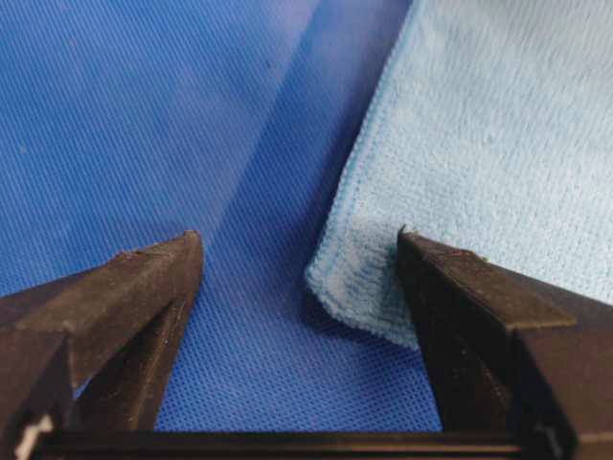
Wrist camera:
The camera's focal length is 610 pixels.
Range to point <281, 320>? 6.4 inches
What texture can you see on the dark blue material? Fine woven ribbing
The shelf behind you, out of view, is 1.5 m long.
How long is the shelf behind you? 1.5 m
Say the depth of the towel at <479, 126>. 6.9 inches
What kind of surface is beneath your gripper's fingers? Dark blue fabric
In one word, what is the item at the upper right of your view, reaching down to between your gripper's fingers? Cloth
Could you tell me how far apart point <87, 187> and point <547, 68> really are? 5.3 inches
